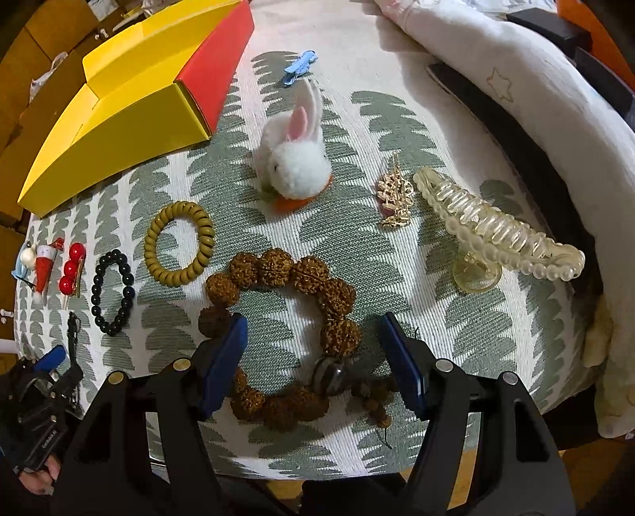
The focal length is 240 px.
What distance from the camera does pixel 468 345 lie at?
111mm

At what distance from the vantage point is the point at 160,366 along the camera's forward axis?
0.131m

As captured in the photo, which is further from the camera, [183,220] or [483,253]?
[183,220]

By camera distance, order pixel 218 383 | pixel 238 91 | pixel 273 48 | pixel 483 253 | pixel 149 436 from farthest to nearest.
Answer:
1. pixel 273 48
2. pixel 238 91
3. pixel 149 436
4. pixel 483 253
5. pixel 218 383

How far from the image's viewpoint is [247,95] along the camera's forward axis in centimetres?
16.6

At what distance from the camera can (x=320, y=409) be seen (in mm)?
104

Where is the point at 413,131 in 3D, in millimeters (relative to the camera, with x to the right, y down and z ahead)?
(73, -90, 152)

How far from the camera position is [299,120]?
0.098m

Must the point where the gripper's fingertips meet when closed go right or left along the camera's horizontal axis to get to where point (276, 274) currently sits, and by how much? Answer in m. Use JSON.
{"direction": "left", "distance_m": 0.020}

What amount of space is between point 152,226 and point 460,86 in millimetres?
301

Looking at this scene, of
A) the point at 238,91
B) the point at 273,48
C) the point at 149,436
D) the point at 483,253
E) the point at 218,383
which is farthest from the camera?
the point at 273,48

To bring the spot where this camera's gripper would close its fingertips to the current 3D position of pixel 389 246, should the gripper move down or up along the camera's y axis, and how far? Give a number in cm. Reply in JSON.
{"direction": "up", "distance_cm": 4.1}

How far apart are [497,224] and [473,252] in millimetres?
19

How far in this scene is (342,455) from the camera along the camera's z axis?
0.377ft

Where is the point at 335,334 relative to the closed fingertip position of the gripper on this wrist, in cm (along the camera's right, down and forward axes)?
(0.9, -0.1, -2.1)

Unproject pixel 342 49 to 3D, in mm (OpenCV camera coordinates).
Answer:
(30, -213, 187)

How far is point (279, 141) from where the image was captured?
0.109 m

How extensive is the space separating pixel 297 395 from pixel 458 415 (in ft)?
0.270

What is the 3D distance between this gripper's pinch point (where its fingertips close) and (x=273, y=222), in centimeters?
6.1

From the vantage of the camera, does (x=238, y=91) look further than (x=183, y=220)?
Yes

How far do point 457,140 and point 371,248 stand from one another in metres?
0.123

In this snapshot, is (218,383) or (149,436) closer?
(218,383)

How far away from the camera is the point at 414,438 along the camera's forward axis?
110mm

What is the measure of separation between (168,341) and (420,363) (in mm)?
146

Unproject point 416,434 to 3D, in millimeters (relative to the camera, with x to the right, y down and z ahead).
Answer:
(62, 108, 110)

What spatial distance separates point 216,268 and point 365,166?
110 mm

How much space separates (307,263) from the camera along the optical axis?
120 mm
